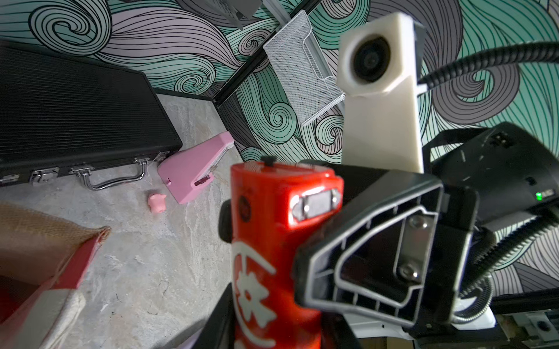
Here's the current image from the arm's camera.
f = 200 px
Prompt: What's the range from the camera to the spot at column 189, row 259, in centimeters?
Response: It's about 45.5 centimeters away.

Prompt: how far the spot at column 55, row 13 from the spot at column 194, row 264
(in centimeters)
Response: About 51.9 centimeters apart.

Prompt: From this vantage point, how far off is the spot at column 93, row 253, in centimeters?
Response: It's 16.0 centimeters away.

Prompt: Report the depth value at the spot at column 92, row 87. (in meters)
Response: 0.385 meters, roughly.

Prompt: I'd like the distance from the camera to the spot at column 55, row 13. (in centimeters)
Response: Somewhere near 34.9 centimeters.

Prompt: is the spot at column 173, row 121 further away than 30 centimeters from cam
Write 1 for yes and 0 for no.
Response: 1

